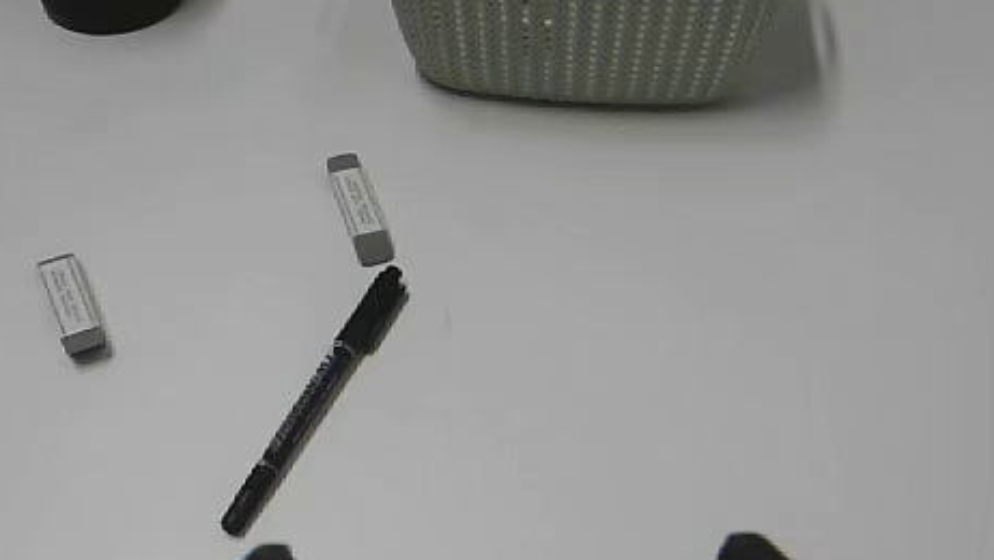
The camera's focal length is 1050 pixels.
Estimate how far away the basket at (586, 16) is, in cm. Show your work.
Physical size ≈ 17.1 cm
Opposite edges: (396, 17), (773, 17)
Apparent size = 773 − 396 = 377 px
Depth = focal length × physical size ÷ apparent size = 1050 × 17.1 ÷ 377 = 47.6 cm
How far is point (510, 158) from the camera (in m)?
0.490
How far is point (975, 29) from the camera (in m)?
0.555
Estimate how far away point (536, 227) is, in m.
0.463
